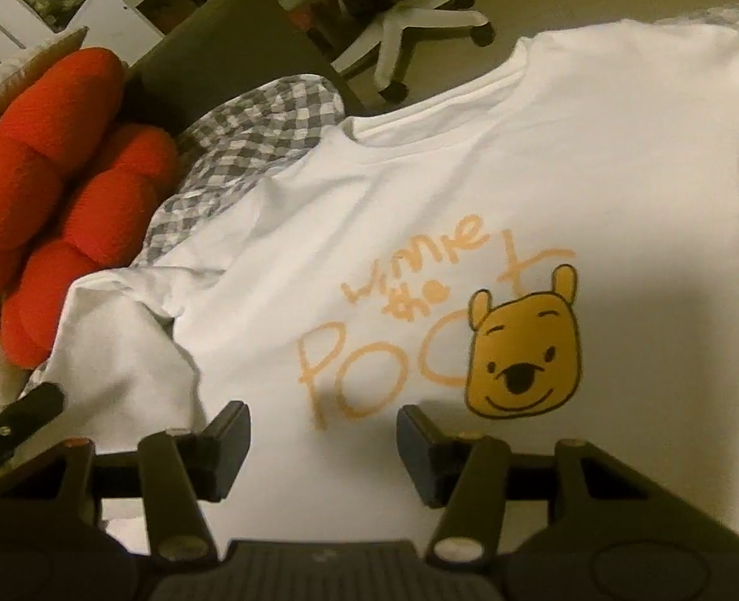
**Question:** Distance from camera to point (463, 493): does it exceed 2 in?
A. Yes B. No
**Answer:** A. Yes

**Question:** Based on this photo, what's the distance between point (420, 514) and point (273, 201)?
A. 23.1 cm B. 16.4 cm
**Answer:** A. 23.1 cm

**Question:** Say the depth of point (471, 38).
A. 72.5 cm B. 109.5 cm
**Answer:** B. 109.5 cm

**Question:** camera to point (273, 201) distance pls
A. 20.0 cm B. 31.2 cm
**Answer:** B. 31.2 cm

